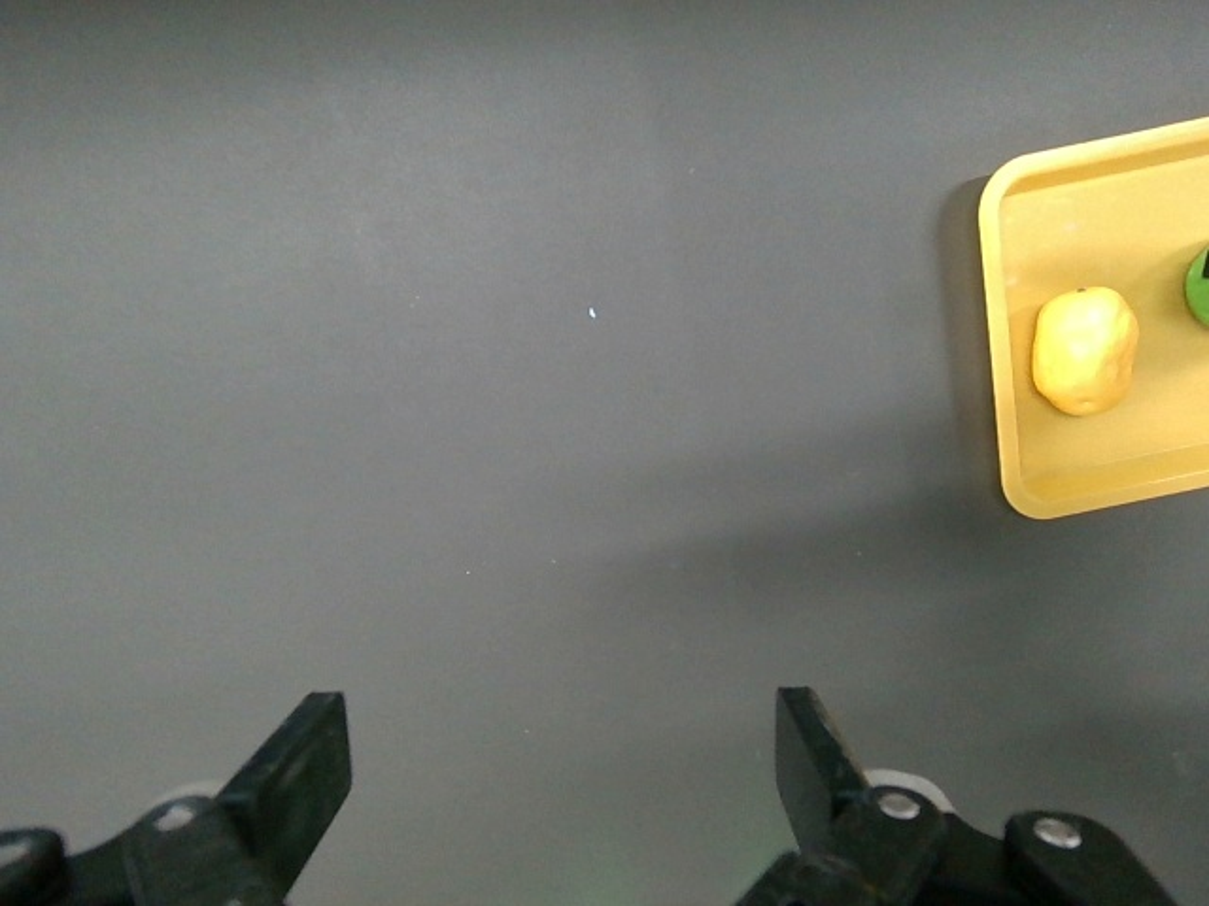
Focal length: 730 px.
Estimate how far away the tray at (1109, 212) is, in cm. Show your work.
Real span ≈ 26.6 cm
Edge pixels: (1091, 142), (1122, 503)
Apparent span = √((1122 - 1091)² + (503 - 142)²) = 362 px
Depth = focal length × real span / apparent span = 730 × 26.6 / 362 = 53.6 cm
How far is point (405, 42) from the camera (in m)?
0.491
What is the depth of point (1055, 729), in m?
0.619
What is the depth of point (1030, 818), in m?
0.102
